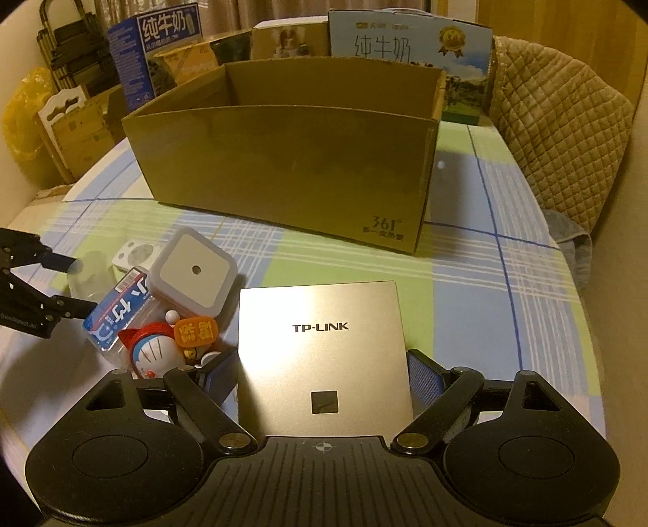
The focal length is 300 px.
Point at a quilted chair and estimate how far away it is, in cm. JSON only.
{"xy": [563, 134], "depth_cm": 45.5}
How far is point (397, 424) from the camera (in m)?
0.12
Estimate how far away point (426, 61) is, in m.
0.38
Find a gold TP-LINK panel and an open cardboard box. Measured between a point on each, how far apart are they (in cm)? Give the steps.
Gold TP-LINK panel: pixel (322, 349), depth ≈ 13.3 cm
Open cardboard box: pixel (292, 162), depth ≈ 23.5 cm
Gap in the image plane ≈ 13.0 cm
Depth gap = 23.5 - 13.3 = 10.2 cm
Straight-line distance = √(gap in the image plane² + depth gap²) = √(13.0² + 10.2²) = 16.5 cm
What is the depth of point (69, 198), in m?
0.40
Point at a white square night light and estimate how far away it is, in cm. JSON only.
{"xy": [192, 272], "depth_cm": 21.8}
